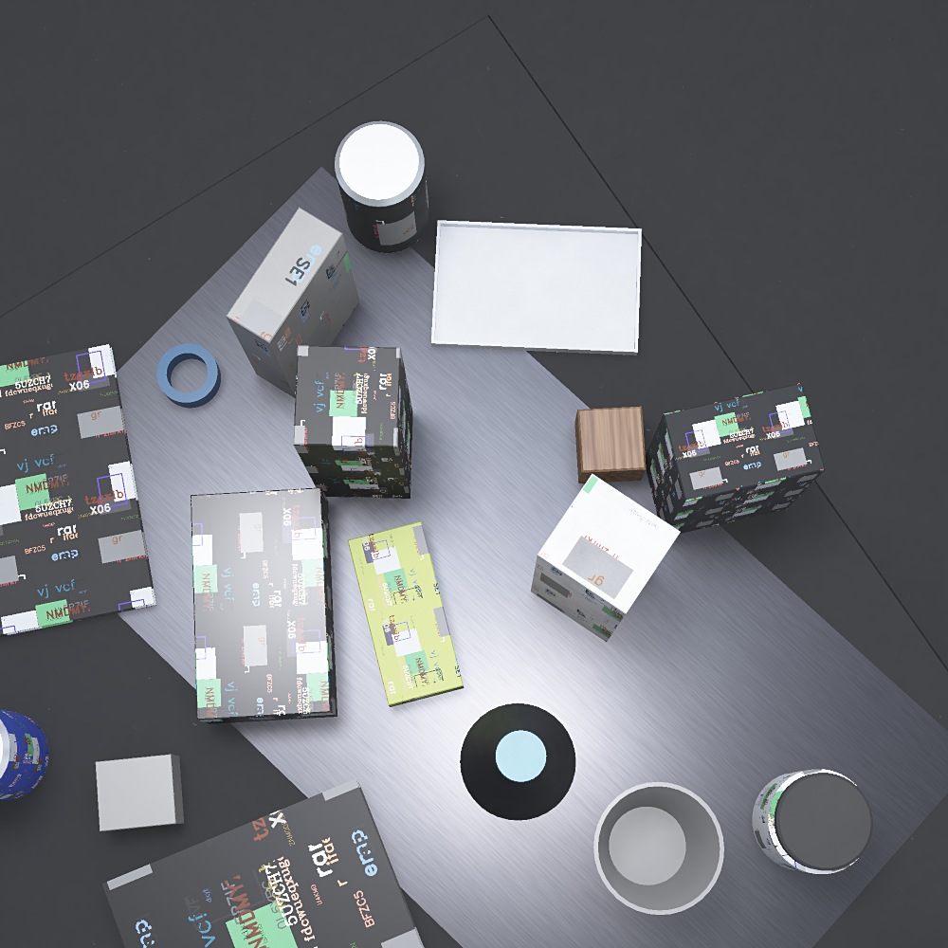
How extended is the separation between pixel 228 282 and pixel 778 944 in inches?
25.99

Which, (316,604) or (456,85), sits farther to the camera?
(456,85)

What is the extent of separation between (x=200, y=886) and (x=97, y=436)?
0.352 metres

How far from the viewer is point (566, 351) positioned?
1436 millimetres

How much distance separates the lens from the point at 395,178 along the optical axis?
1339mm

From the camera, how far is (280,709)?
1.328 meters

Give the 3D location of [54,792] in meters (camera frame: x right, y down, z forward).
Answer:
(-0.316, 0.240, 1.381)

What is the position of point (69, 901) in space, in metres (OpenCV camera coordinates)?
(-0.302, 0.319, 1.367)

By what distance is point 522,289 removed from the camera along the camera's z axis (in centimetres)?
144.6

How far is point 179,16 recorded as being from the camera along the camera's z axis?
2.155m

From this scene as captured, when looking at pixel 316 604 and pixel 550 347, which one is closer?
pixel 316 604

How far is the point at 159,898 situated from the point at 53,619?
225mm

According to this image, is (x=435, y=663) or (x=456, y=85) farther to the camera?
(x=456, y=85)

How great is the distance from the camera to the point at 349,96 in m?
2.135

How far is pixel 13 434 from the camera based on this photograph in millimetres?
1420

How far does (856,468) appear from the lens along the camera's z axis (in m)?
2.050

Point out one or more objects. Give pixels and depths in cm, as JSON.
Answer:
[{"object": "box", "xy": [733, 459], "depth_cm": 125.3}]

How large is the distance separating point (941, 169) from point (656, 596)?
0.928 m
